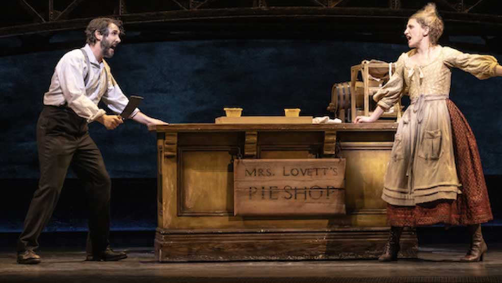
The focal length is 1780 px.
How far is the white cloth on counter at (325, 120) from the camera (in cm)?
1225.0
